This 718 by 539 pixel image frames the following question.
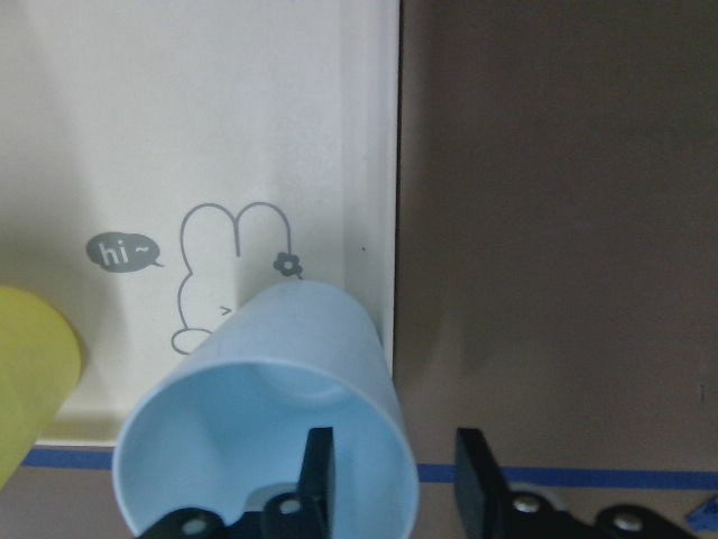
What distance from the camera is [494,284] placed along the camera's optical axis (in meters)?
0.200

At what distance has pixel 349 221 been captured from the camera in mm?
192

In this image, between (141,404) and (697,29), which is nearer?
(141,404)

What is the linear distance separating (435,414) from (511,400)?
0.032 m

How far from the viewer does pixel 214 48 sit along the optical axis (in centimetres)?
17.4

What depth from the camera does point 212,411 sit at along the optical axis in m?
0.178

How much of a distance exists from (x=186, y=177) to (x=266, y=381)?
0.085 m

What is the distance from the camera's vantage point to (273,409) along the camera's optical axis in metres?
0.205

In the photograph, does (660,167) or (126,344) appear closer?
(660,167)

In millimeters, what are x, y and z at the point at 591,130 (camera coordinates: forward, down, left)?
(181, -49, -80)

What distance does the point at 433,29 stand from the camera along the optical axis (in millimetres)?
172

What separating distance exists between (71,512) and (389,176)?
0.216 metres

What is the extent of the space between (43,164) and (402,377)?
158 mm

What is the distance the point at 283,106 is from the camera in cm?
17.9

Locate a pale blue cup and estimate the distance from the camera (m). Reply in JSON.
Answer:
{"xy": [270, 417], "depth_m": 0.201}

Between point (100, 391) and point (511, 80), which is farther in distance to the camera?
point (100, 391)

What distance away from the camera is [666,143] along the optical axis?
0.181 metres

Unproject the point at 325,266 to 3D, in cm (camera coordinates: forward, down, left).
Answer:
(19.8, -0.2, 1.4)
